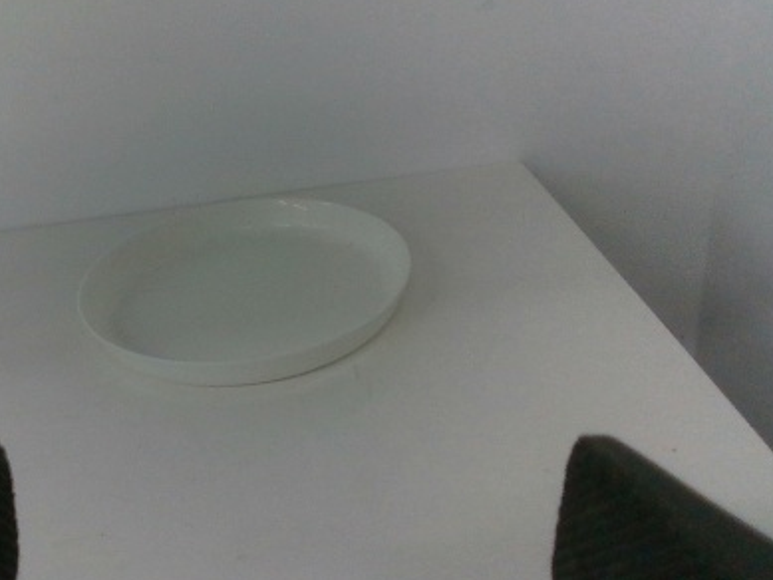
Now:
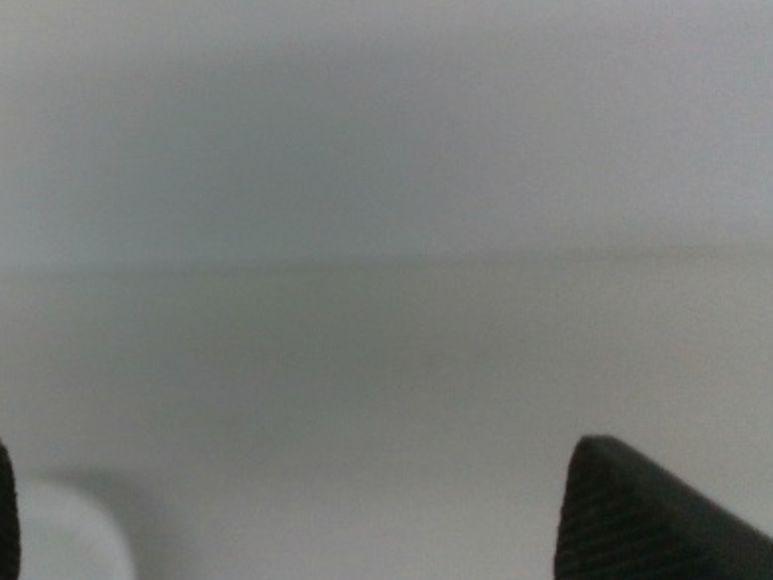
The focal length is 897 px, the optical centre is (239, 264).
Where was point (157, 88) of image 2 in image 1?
out of view
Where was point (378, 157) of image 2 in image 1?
[96, 66]
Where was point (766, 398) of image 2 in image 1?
[465, 240]
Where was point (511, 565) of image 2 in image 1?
[225, 375]
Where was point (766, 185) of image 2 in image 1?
[444, 73]
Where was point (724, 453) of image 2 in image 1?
[428, 276]
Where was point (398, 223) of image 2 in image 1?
[126, 143]
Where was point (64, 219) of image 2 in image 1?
out of view
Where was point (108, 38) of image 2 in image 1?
out of view
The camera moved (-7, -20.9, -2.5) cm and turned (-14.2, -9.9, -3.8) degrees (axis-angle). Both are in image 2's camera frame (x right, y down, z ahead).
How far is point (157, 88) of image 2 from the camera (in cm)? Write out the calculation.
In image 1: out of view, so can't triangulate
Depth by eye ≈ 56.7 cm
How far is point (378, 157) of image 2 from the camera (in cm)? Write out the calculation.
In image 1: (96, 66)
Lens distortion: small
Without the rotation = (96, 66) rotated by (14.2, 9.9, 3.8) degrees = (269, -187)
Parallax in y = -187 - 157 = -344 px
Pixels from centre = -187 - 264 = -451 px
Depth = (focal length · move down - pixels from centre · move ahead) / parallax = (897 · (-20.9) - (-451) · (-2.5)) / (-344) = (-18747.3 - 1127.5) / (-344) = -19874.8 / (-344) = 57.8 cm
